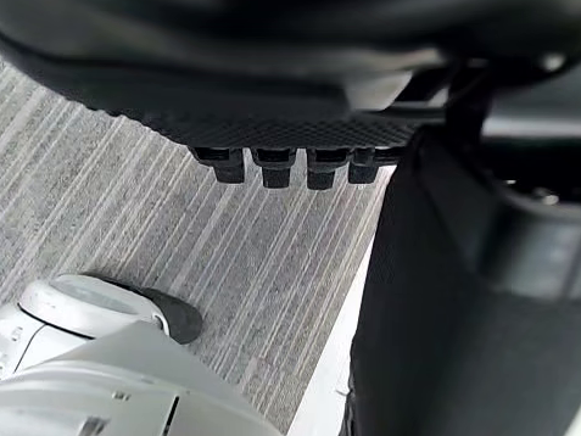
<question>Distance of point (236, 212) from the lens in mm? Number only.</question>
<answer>621</answer>
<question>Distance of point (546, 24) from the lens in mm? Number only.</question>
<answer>42</answer>
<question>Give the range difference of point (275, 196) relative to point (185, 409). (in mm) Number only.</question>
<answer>558</answer>
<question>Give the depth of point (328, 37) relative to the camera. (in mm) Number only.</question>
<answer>45</answer>
